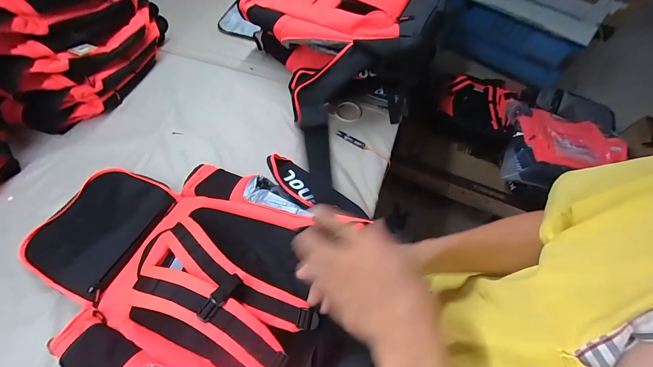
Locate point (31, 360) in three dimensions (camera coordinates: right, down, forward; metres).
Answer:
(-0.564, 0.339, 0.552)

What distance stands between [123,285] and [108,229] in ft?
0.555

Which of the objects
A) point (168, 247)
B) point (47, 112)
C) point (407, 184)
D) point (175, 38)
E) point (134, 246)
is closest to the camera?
point (168, 247)

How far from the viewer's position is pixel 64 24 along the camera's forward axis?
68.5 cm

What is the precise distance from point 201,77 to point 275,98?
0.855 ft

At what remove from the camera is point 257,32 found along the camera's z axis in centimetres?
95.9

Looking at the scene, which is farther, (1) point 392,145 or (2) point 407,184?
(2) point 407,184

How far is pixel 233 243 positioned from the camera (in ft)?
2.054

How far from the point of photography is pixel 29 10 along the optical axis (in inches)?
24.80

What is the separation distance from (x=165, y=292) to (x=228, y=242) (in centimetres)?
18.4

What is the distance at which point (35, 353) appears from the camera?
557 millimetres

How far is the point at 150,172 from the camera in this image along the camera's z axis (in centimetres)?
80.6

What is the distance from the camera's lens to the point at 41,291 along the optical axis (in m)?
0.611

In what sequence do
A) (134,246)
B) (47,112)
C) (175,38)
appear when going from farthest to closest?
(175,38)
(47,112)
(134,246)

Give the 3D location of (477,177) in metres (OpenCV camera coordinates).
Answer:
(0.830, -0.035, 1.587)

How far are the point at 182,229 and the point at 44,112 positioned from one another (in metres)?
0.592

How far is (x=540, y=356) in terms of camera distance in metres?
0.230

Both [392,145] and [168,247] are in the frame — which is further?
[392,145]

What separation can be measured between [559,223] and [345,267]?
0.943ft

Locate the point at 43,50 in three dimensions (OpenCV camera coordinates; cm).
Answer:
(-68.0, -31.9, 69.2)

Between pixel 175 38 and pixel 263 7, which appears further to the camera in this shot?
pixel 175 38

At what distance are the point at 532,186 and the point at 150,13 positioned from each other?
5.707 feet

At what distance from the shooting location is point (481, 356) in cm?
28.5
